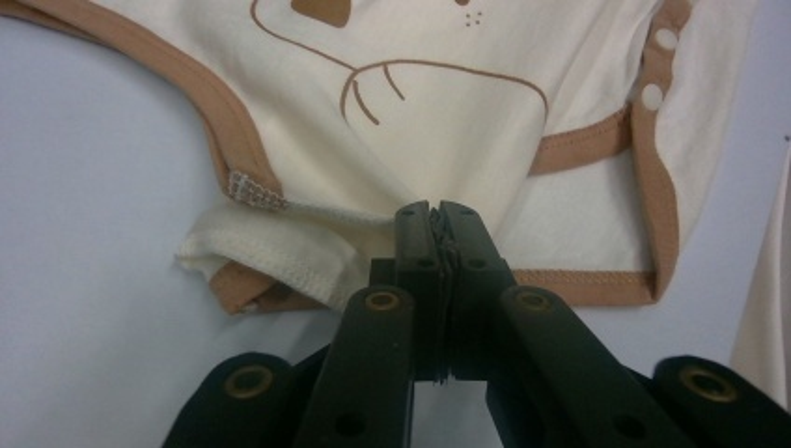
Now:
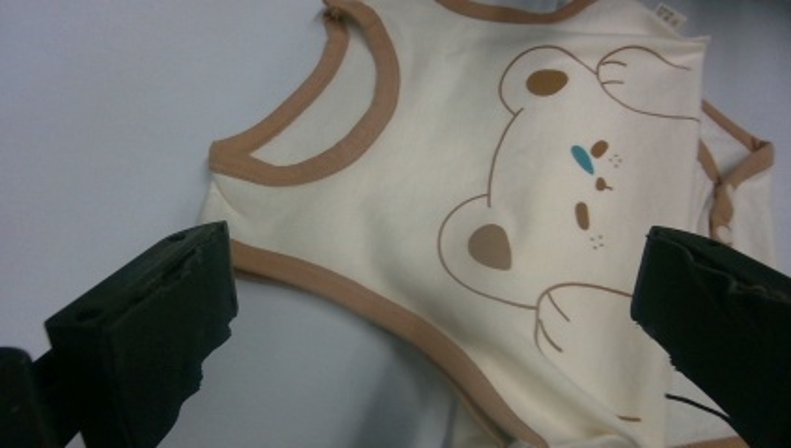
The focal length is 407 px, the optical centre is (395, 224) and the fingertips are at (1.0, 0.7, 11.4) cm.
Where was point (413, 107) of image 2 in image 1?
out of view
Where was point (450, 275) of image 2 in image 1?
[253, 19]
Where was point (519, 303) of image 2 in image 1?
[334, 57]
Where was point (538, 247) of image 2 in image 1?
[390, 13]
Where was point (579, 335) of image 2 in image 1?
[411, 114]
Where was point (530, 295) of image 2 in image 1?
[356, 58]
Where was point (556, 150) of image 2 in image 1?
out of view
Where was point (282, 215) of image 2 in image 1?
out of view
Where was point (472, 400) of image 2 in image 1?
[216, 139]
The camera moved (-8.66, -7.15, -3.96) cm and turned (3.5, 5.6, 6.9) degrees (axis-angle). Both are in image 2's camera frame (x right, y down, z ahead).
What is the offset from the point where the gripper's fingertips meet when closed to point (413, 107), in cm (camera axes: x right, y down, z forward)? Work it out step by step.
Match in image 1: out of view, so can't triangulate
Estimated depth: about 21.4 cm
Right of the camera = (x - centre x) * depth / focal length = (413 - 395) * 21.4 / 407 = 0.9 cm
Down from the camera = (y - centre y) * depth / focal length = (107 - 224) * 21.4 / 407 = -6.2 cm
From the fingertips = (right, down, depth) - fingertips = (0.9, -6.2, 21.4) - (1.0, 0.7, 11.4) = (-0.1, -6.9, 10.0) cm
Would closing now pinch that exact spot? no
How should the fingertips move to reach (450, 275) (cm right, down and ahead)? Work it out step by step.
Match in image 1: (253, 19)
Lens distortion: small
With the camera's turn undone = (253, 19) rotated by (-3.5, -5.6, -6.9) degrees = (188, 62)
Disparity in x = 188 - 450 = -262 px
Pixels from centre = 188 - 395 = -207 px
Depth = (focal length * move right - pixels from centre * move ahead) / disparity = (407 * (-8.66) - (-207) * (-3.96)) / (-262) = (-3524.62 - 819.72) / (-262) = -4344.34 / (-262) = 16.6 cm
Right of the camera = (x - centre x) * depth / focal length = (450 - 395) * 16.6 / 407 = 2.2 cm
Down from the camera = (y - centre y) * depth / focal length = (275 - 224) * 16.6 / 407 = 2.1 cm
From the fingertips = (right, down, depth) - fingertips = (2.2, 2.1, 16.6) - (1.0, 0.7, 11.4) = (1.2, 1.4, 5.2) cm
Would closing now pinch that exact spot? no
